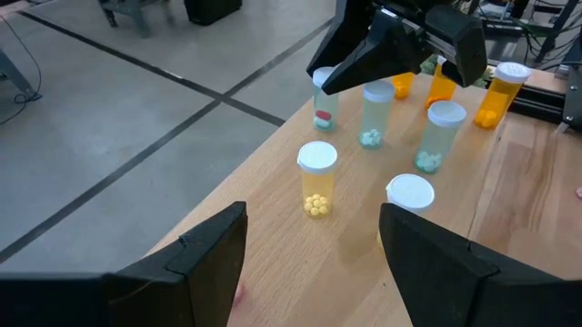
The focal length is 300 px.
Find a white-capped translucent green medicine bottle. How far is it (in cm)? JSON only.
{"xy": [378, 90], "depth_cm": 25.1}
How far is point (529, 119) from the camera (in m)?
0.523
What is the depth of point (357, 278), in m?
0.203
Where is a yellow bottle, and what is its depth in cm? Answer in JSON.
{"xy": [512, 73], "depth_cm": 25.8}
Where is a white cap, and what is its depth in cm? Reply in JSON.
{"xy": [318, 153], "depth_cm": 20.2}
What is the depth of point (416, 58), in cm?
26.4
